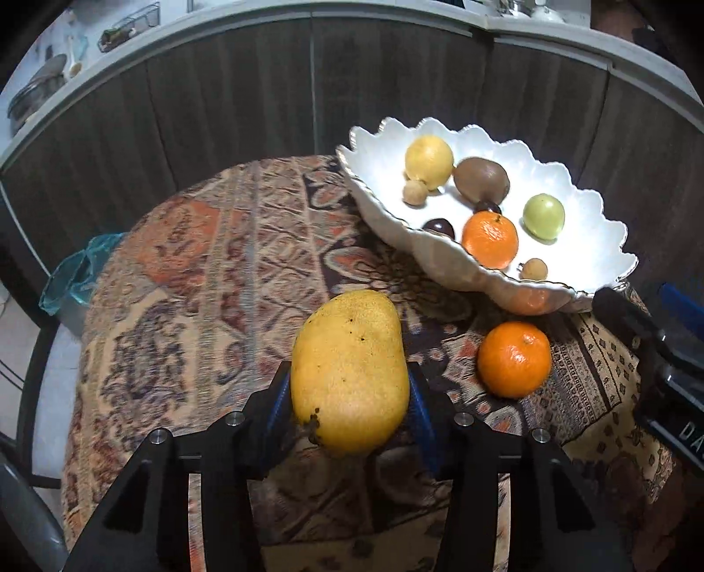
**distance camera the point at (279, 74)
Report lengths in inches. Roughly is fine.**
~17 inches

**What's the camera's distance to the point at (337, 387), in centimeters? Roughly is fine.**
~9 centimeters

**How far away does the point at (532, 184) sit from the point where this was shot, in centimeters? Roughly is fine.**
~25 centimeters

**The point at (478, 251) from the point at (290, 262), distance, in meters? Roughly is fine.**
~0.14 meters

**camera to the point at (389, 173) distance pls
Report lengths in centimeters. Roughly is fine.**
~25 centimeters

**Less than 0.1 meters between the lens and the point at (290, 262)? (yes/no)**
no

